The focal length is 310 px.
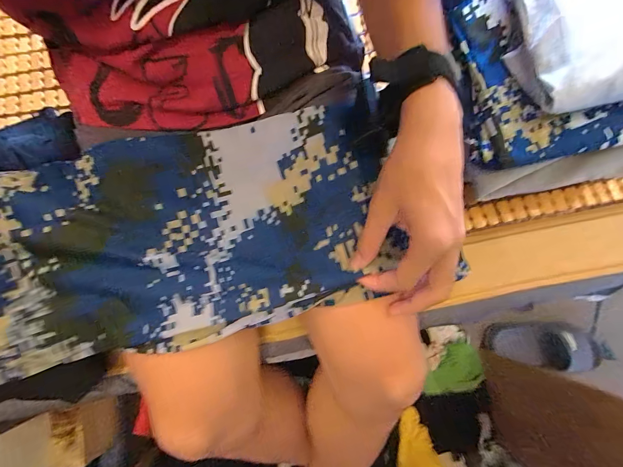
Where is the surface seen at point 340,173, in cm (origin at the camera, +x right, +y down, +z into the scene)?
(2.8, -5.8, 29.9)

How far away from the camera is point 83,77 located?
318 millimetres

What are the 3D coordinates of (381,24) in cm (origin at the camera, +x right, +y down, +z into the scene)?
(6.4, -19.2, 28.4)

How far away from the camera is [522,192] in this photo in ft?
1.309

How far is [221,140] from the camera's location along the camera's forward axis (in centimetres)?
31.8

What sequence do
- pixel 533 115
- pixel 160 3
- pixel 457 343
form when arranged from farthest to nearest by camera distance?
pixel 457 343 > pixel 533 115 > pixel 160 3

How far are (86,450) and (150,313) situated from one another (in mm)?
476

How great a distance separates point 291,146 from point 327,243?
0.338 feet

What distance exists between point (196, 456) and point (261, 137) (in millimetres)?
340

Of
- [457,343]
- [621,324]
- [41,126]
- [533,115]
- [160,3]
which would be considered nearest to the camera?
[160,3]

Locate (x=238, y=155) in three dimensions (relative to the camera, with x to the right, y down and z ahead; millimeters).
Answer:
(-76, -80, 318)

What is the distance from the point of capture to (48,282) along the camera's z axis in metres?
0.294

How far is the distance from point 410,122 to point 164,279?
10.11 inches

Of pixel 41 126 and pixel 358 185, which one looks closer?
pixel 358 185

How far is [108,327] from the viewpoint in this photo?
0.960ft

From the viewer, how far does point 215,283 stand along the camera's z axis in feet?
0.930

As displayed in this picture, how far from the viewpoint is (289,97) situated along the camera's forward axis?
31.9 centimetres

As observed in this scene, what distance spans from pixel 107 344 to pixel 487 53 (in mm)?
468

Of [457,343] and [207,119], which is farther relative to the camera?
[457,343]

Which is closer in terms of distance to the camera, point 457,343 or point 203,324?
point 203,324

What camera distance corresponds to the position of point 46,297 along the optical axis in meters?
0.291

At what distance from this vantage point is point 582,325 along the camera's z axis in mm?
853
